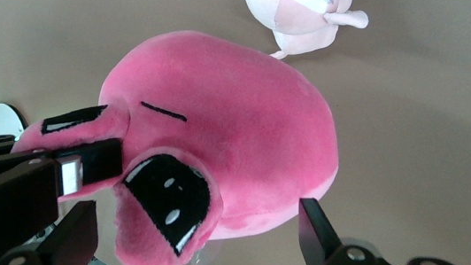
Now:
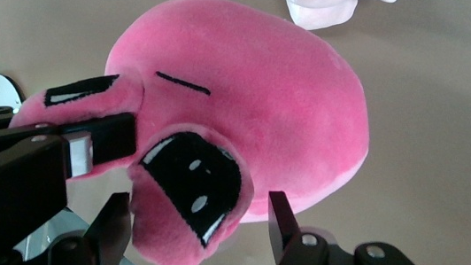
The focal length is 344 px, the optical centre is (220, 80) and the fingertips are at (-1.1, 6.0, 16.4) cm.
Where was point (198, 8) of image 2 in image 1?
[179, 44]
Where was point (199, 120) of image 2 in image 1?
[177, 143]
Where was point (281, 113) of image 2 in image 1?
[249, 137]
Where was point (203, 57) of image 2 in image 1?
[181, 88]
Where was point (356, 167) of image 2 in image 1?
[326, 184]
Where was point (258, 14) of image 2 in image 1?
[234, 47]
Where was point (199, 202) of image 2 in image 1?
[172, 215]
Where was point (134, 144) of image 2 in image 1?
[120, 165]
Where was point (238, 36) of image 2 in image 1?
[213, 69]
